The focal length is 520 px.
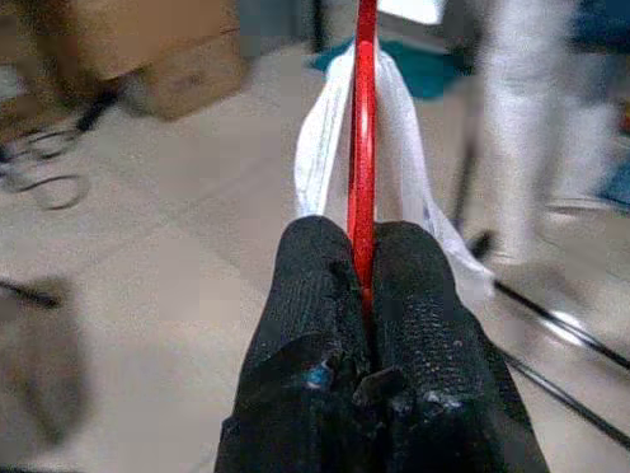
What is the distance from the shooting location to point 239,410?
0.063m

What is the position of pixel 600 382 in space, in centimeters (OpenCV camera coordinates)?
(49.3, 25.1, 89.7)

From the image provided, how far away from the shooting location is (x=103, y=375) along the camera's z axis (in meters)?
0.995

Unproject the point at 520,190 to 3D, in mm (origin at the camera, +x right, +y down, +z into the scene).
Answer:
(263, -60, 657)

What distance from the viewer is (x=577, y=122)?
0.663 m

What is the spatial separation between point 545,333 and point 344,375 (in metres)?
1.025

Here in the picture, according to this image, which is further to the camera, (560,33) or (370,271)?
(560,33)

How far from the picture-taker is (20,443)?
933mm

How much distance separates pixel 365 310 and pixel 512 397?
2.7cm

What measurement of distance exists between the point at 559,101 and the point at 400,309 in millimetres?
658

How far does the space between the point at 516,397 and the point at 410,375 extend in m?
0.027

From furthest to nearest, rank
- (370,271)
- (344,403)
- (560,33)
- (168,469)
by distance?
(168,469), (560,33), (370,271), (344,403)

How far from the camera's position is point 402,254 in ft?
0.261

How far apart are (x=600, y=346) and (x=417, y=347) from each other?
3.385ft

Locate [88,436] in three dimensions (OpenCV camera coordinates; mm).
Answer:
(-395, 348, 918)

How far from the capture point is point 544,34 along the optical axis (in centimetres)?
56.4

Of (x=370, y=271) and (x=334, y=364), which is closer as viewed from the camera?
(x=334, y=364)

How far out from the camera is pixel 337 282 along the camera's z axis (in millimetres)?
69

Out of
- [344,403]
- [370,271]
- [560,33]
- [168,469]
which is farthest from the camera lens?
[168,469]

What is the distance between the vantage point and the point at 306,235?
0.316 ft

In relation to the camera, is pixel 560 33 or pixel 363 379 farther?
pixel 560 33

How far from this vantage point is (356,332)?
0.065 m
